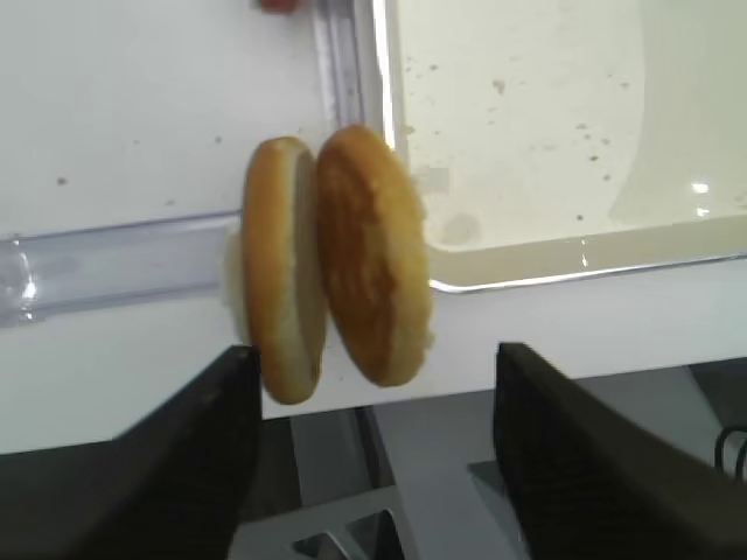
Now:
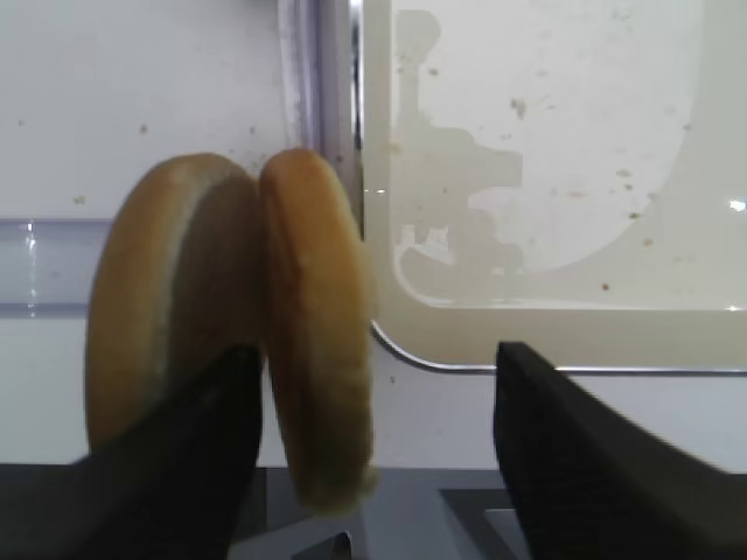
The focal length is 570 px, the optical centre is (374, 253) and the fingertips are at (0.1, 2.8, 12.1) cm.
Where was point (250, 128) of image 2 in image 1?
[298, 129]
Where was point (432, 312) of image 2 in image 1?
[451, 254]
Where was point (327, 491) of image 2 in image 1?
[401, 352]
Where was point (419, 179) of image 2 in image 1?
[430, 150]
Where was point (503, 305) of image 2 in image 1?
[502, 243]
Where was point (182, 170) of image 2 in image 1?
[281, 143]
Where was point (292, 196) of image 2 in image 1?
[356, 149]
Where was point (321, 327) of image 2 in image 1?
[395, 222]
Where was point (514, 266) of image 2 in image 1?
[507, 212]
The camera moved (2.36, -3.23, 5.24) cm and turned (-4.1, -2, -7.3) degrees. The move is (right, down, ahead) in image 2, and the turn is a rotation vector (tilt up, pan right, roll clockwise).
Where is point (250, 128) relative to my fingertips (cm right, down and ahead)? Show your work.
Same point in image 1: (298, 129)
Lens distortion: small
Without the rotation = (298, 129) rotated by (4.1, 2, 7.3) degrees = (336, 79)
Parallax in x = 336 - 250 = 86 px
Pixels from centre = 336 - 374 = -38 px
Depth = (focal length * move right - pixels from centre * move ahead) / parallax = (570 * 2.36 - (-38) * 5.24) / 86 = (1345.2 - (-199.12)) / 86 = 1544.32 / 86 = 18.0 cm
Right of the camera = (x - centre x) * depth / focal length = (250 - 374) * 18.0 / 570 = -3.9 cm
Down from the camera = (y - centre y) * depth / focal length = (128 - 253) * 18.0 / 570 = -3.9 cm
Offset = (right, down, depth) - fingertips = (-3.9, -3.9, 18.0) - (0.1, 2.8, 12.1) = (-4.0, -6.7, 5.9) cm
If I closed now, would that point be between the fingertips? no
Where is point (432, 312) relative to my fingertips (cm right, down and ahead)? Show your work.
Same point in image 1: (451, 254)
Lens distortion: small
Without the rotation = (451, 254) rotated by (4.1, 2, 7.3) degrees = (473, 224)
Parallax in y = 224 - 312 = -88 px
Pixels from centre = 224 - 253 = -29 px
Depth = (focal length * move down - pixels from centre * move ahead) / parallax = (570 * (-3.23) - (-29) * 5.24) / (-88) = (-1841.1 - (-151.96)) / (-88) = -1689.14 / (-88) = 19.2 cm
Right of the camera = (x - centre x) * depth / focal length = (432 - 374) * 19.2 / 570 = 2.0 cm
Down from the camera = (y - centre y) * depth / focal length = (312 - 253) * 19.2 / 570 = 2.0 cm
Offset = (right, down, depth) - fingertips = (2.0, 2.0, 19.2) - (0.1, 2.8, 12.1) = (1.9, -0.8, 7.1) cm
If I closed now, would that point be between the fingertips? no
